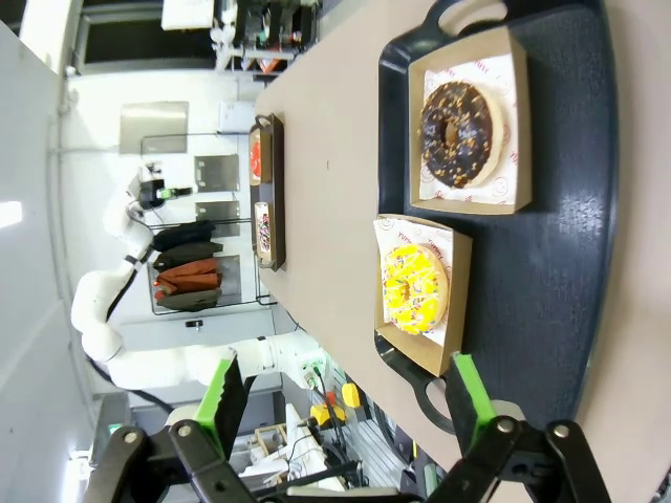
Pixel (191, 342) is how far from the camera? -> 418.2 cm.
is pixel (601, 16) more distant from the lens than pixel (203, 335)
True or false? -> False.
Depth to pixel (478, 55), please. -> 28.6 cm.
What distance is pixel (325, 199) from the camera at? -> 66.2 cm.
